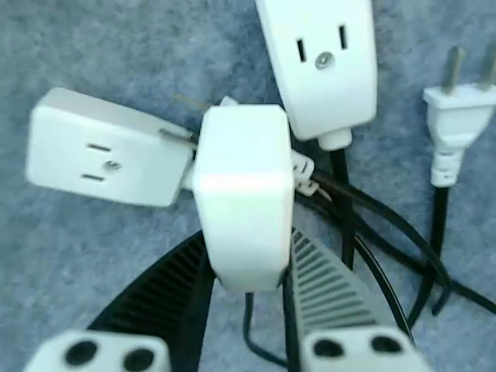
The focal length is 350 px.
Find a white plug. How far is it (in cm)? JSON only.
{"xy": [244, 194], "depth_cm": 8.3}
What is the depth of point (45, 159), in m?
0.11
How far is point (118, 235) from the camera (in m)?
0.15
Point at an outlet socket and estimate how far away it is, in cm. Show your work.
Location: (101, 151)
Edges: (101, 198), (120, 106)
Size in pixels = √((120 - 101)² + (198 - 106)²) = 94 px
True size ≈ 3.2 cm
Depth = focal length × true size / size in pixels = 350 × 3.2 / 94 = 11.9 cm
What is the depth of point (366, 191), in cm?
14.6
